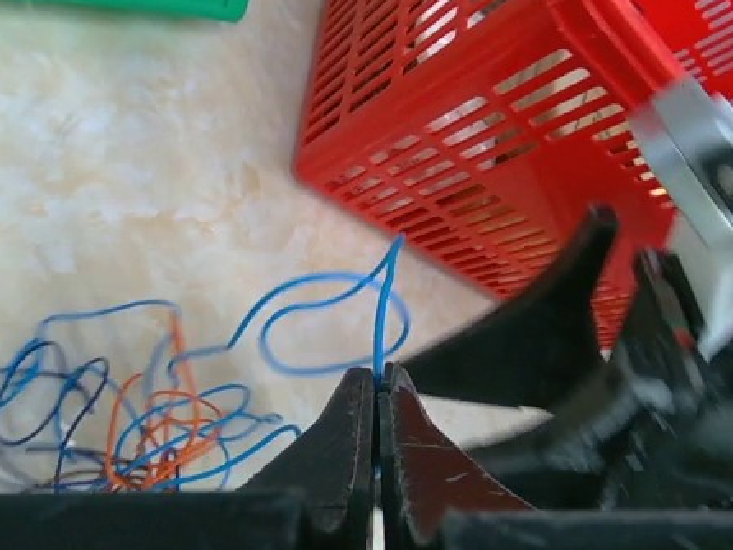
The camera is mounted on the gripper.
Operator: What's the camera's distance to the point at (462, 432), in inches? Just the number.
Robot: 19.4
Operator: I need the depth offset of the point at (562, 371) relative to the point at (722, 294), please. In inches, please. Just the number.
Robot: 3.6
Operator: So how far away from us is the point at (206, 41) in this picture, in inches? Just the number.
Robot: 16.5
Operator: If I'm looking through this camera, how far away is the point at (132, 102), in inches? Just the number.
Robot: 14.5
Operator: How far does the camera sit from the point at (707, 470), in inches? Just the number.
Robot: 8.3
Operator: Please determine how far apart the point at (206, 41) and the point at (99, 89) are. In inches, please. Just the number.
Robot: 3.6
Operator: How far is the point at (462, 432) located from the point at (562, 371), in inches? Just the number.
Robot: 8.9
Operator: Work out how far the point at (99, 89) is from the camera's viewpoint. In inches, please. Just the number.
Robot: 14.1
